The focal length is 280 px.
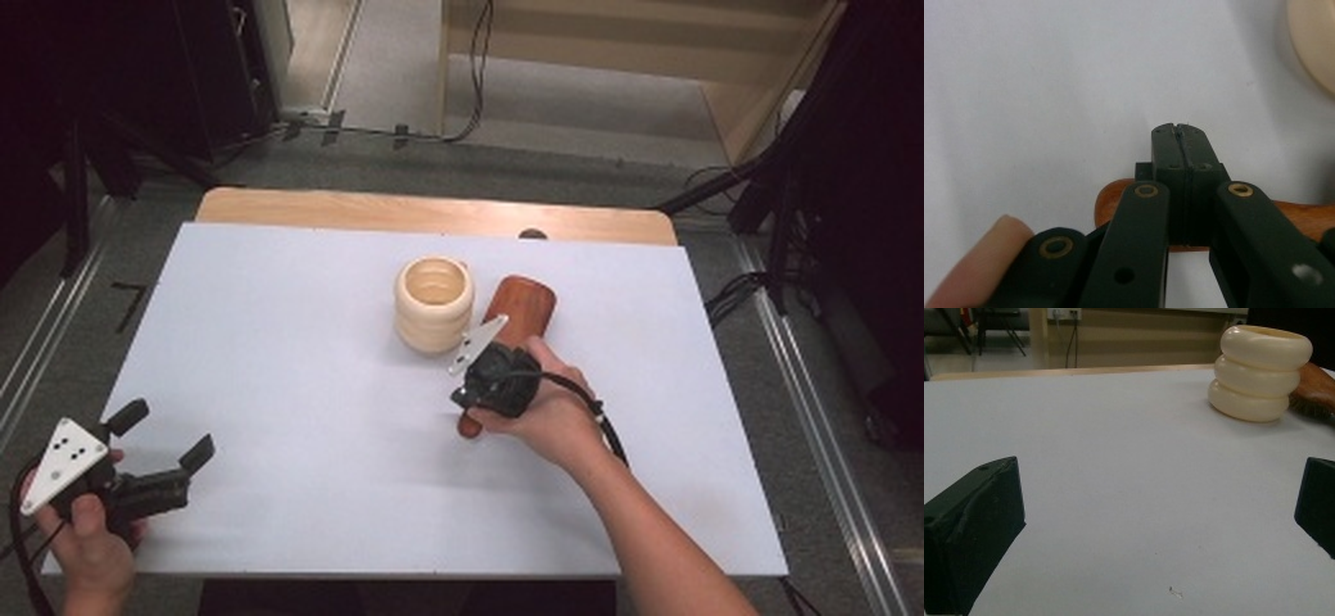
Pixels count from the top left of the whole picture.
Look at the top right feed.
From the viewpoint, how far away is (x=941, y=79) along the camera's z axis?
0.146 meters

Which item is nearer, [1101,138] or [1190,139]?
[1190,139]

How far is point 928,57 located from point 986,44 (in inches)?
1.10

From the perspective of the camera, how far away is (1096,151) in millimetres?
139

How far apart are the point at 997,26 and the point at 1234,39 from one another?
125 millimetres

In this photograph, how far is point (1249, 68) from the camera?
0.145 m

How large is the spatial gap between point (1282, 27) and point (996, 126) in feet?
0.530

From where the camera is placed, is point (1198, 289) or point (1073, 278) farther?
point (1198, 289)

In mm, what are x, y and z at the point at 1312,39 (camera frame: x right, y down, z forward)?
(86, -54, 122)

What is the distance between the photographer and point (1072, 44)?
0.148 m

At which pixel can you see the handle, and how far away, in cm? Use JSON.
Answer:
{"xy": [1321, 222], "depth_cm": 9.0}

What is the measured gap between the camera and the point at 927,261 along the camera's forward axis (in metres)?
0.132

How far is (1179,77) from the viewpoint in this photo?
5.69 inches

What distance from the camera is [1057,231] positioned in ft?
0.213

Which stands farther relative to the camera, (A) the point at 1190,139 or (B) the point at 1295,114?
(B) the point at 1295,114

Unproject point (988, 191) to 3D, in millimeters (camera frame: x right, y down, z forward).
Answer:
(-65, 18, 137)

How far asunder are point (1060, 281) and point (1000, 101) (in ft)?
0.381

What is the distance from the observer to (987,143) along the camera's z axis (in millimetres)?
141
